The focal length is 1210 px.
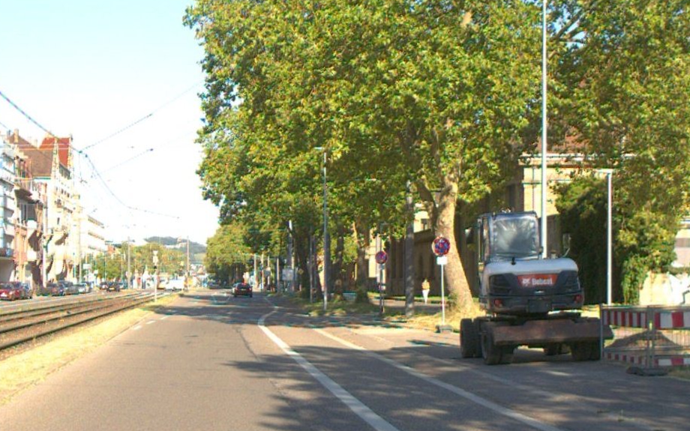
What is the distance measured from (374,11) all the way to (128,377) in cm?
1746

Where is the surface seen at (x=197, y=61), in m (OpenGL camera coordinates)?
(-5.21, 5.20, -42.83)

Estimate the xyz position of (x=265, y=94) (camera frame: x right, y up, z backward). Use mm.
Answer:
(-3105, 4482, -47405)

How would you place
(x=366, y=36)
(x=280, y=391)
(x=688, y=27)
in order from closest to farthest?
(x=280, y=391) → (x=366, y=36) → (x=688, y=27)

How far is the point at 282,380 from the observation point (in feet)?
63.5

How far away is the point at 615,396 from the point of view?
16909 millimetres

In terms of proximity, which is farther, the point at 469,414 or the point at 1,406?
the point at 469,414

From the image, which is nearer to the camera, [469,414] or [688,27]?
[469,414]

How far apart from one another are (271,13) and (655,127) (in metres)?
12.0

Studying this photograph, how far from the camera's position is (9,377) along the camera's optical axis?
17.7 metres

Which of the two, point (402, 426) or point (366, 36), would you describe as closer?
point (402, 426)

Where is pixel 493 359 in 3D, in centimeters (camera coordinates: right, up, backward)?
(290, -271, -2413)

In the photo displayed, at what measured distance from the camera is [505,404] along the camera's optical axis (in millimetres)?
16912

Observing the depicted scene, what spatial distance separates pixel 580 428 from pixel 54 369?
912 cm

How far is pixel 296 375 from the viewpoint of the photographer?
20.5 metres

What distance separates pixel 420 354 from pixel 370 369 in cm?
455

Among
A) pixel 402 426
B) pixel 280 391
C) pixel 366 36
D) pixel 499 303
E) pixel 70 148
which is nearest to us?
pixel 402 426

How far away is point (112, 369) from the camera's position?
67.0 ft

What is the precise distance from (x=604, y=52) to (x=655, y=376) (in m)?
21.8

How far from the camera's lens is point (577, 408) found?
52.0 feet

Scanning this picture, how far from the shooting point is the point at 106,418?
518 inches

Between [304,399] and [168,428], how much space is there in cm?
388

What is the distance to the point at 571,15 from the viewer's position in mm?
38315
